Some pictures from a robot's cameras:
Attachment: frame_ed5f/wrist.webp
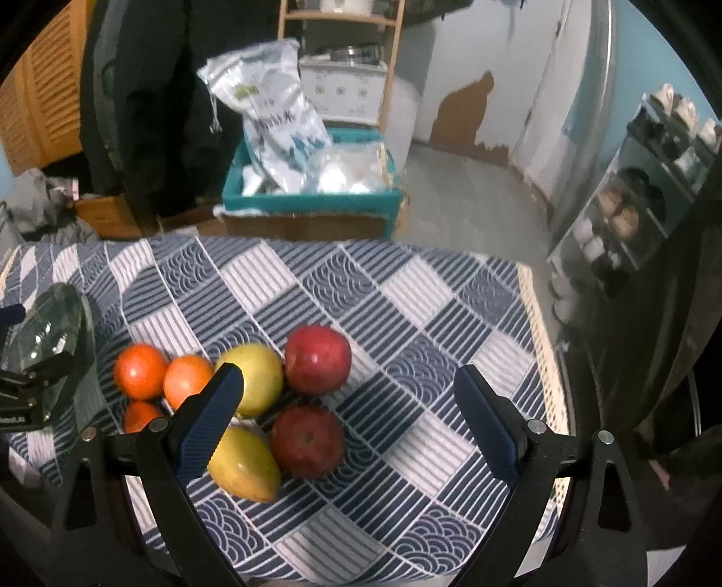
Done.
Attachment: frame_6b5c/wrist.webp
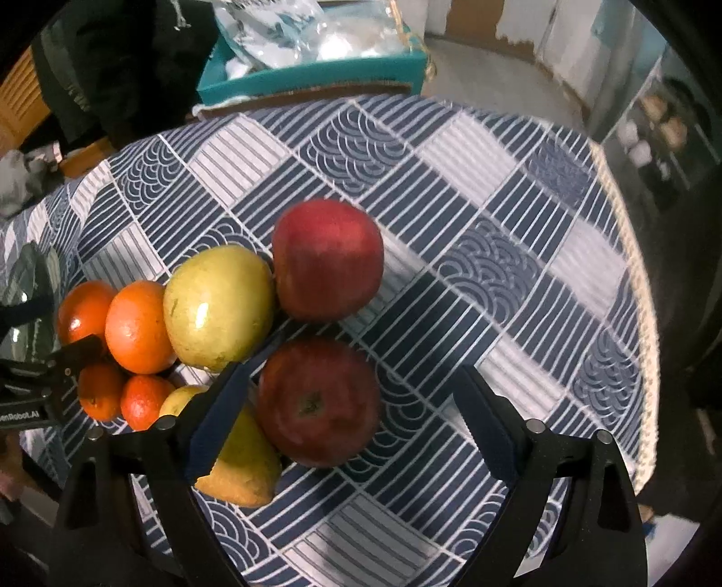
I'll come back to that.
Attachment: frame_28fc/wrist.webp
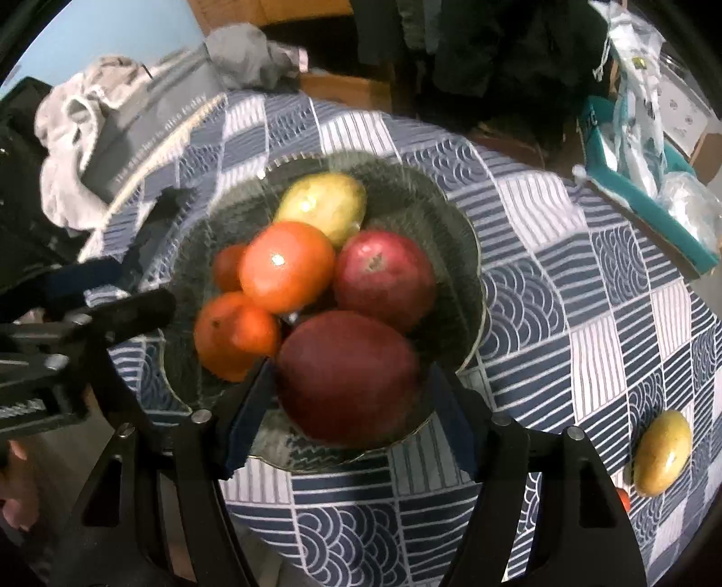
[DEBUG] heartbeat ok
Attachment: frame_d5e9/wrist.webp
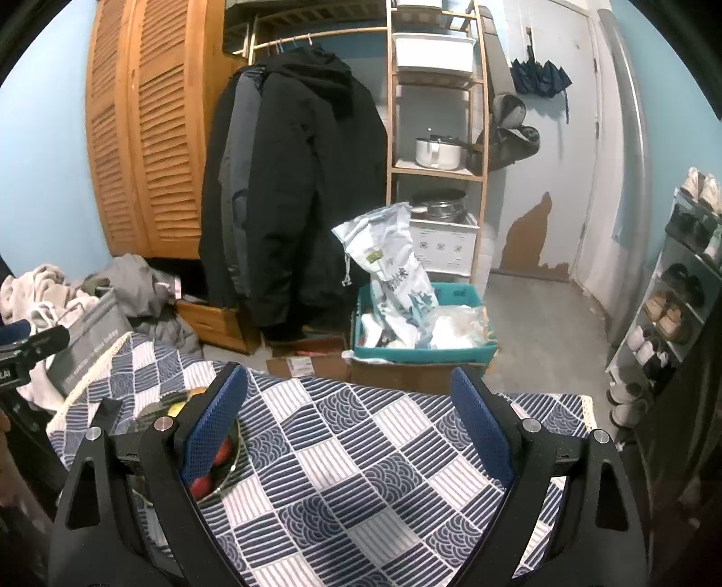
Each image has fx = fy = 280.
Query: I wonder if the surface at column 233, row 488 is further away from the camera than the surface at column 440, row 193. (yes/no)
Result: no
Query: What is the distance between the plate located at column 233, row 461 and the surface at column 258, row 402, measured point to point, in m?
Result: 0.128
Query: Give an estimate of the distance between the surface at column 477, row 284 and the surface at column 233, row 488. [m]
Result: 1.221
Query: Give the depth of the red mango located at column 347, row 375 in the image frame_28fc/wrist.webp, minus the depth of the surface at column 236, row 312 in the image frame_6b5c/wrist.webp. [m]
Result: -0.036
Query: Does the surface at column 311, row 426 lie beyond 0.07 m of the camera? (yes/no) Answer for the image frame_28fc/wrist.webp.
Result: yes
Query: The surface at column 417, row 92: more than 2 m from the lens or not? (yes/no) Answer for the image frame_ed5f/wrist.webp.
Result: no
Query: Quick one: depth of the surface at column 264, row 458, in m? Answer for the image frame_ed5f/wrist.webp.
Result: 0.192
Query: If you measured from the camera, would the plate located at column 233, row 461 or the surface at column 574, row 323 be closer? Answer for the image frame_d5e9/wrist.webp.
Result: plate located at column 233, row 461
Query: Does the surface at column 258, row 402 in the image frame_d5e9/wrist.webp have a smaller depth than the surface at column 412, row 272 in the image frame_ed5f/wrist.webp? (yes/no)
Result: no
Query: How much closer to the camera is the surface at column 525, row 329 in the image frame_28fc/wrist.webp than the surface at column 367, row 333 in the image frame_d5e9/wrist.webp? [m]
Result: 0.545
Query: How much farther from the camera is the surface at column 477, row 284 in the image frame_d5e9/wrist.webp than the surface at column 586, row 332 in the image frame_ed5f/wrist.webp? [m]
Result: 0.420
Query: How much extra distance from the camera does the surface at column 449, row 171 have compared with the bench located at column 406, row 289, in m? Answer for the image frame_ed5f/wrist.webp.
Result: 0.964
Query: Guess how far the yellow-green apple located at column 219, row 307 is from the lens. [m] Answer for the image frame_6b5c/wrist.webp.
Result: 0.130
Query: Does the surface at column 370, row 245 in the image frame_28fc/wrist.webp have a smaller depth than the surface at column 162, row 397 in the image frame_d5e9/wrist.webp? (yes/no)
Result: yes
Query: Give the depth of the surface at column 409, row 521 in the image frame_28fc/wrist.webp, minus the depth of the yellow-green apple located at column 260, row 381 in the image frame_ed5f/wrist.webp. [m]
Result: -0.102
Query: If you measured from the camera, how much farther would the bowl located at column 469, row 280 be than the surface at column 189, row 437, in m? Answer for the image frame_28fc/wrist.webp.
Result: 0.103
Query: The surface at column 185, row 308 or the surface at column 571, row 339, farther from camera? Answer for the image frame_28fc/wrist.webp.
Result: surface at column 185, row 308
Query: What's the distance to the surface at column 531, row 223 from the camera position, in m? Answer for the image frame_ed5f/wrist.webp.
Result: 1.158
